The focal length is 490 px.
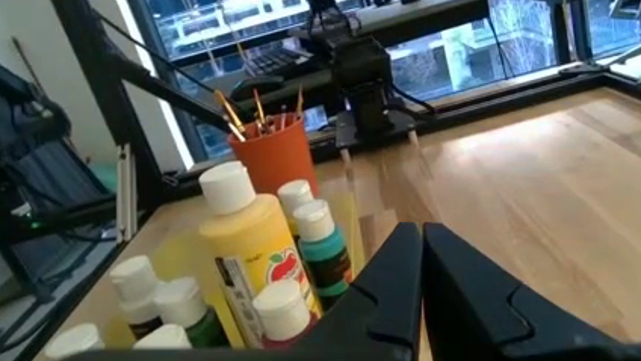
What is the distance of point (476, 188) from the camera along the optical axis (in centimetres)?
53.4

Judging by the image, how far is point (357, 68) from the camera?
70.4 centimetres

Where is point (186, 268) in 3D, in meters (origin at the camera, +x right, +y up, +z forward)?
(-0.125, -0.083, 0.490)

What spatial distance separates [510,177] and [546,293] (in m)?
0.209

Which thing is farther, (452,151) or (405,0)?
(405,0)

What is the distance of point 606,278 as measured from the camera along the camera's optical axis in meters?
0.340

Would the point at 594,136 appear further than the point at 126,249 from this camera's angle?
No

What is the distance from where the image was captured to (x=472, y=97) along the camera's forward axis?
2.634 feet

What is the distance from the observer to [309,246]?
0.364 metres

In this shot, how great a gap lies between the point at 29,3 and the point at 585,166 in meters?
3.811

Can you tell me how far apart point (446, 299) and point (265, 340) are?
0.220 m

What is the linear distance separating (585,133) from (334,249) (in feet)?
1.297

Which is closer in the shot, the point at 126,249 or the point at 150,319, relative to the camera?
the point at 150,319

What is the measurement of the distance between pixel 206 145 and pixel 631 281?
3863 mm

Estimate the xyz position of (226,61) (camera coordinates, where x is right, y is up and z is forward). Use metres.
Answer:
(-0.724, 0.938, 3.898)

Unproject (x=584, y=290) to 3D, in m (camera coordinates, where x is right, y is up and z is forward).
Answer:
(0.191, -0.080, 0.337)

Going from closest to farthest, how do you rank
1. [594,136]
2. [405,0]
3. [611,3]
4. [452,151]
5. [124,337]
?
[124,337] < [594,136] < [452,151] < [405,0] < [611,3]

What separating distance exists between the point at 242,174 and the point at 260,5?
12.035ft

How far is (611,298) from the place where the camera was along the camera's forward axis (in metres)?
0.322

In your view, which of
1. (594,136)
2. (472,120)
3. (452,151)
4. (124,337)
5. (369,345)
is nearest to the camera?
(369,345)

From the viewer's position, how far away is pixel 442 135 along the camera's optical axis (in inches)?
28.42

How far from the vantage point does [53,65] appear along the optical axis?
3555 mm

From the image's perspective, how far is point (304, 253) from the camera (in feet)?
1.209
